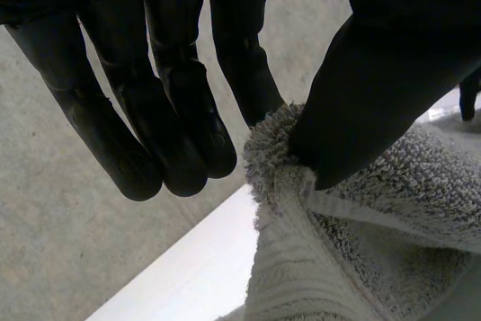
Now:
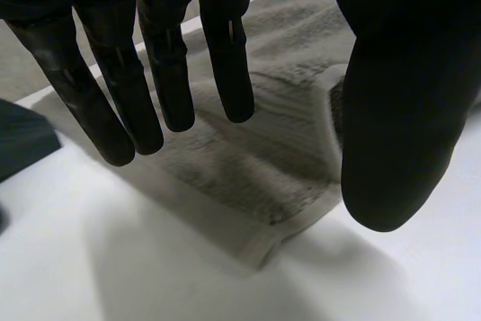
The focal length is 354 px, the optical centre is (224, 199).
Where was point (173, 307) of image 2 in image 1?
out of view
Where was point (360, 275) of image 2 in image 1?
out of view
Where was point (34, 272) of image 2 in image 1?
out of view
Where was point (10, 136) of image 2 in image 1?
out of view
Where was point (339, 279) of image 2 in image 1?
out of view
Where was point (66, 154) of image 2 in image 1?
out of view
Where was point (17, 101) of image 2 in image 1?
out of view
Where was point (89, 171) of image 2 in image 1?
out of view
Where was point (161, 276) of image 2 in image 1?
out of view
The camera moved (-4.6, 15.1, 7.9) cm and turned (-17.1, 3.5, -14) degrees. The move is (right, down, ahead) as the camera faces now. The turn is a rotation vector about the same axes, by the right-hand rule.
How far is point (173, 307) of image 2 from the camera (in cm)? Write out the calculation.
Same point in image 1: out of view, so can't triangulate
Depth by eye ≈ 14.0 cm
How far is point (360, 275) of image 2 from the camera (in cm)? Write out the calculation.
Same point in image 1: out of view, so can't triangulate
Depth by eye ≈ 12.9 cm
